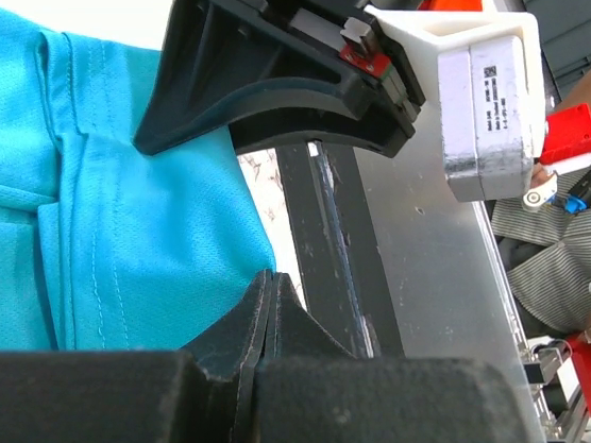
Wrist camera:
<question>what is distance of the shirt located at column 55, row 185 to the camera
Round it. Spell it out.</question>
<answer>seven inches</answer>
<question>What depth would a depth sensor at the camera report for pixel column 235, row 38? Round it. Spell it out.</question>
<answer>seven inches</answer>
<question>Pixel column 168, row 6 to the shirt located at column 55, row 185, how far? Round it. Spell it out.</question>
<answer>seven inches</answer>
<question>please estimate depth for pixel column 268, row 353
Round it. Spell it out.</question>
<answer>three inches</answer>
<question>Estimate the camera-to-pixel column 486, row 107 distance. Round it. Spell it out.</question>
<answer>five inches</answer>
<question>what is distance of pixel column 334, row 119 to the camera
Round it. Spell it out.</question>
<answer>seven inches</answer>
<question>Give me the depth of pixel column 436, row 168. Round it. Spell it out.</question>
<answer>twenty-five inches</answer>
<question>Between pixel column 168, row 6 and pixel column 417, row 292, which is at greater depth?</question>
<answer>pixel column 417, row 292</answer>
